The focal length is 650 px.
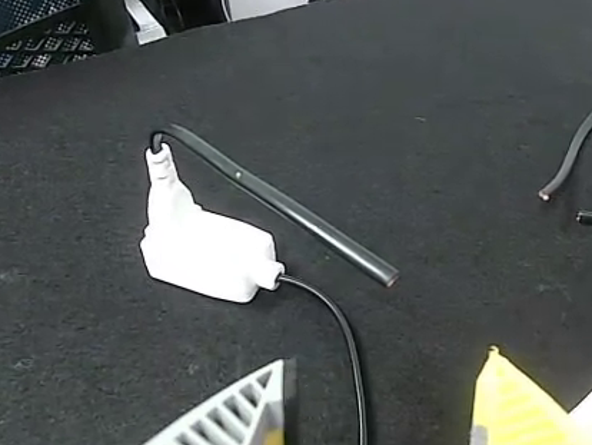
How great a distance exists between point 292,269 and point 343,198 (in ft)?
0.162

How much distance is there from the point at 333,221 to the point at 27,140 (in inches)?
6.91

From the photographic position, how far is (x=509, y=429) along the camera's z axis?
0.352 ft

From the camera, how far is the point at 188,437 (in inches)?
4.14

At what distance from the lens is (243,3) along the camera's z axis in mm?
1624

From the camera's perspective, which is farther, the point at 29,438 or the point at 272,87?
the point at 272,87

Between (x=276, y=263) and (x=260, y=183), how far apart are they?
0.077m

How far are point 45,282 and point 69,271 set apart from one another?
0.42 inches

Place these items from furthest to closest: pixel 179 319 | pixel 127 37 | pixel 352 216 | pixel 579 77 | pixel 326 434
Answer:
pixel 127 37
pixel 579 77
pixel 352 216
pixel 179 319
pixel 326 434

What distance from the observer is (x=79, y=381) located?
238mm

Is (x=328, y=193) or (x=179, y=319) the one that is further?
(x=328, y=193)

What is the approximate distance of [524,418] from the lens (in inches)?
4.29

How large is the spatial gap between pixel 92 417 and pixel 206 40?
0.266m

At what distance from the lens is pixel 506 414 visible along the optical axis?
0.367 ft

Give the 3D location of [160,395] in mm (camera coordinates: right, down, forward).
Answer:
(-48, 62, 231)

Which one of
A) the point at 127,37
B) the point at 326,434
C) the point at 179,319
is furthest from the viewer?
the point at 127,37

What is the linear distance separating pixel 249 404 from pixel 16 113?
311 millimetres

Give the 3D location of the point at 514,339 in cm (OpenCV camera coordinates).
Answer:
(8.0, 4.3, 23.5)

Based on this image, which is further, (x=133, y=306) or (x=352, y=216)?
(x=352, y=216)

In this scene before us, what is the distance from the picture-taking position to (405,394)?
0.729ft

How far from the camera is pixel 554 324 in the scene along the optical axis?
0.239 metres

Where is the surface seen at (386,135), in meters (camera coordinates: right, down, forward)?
(0.046, -0.044, 0.332)

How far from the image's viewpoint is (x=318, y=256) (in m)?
0.274
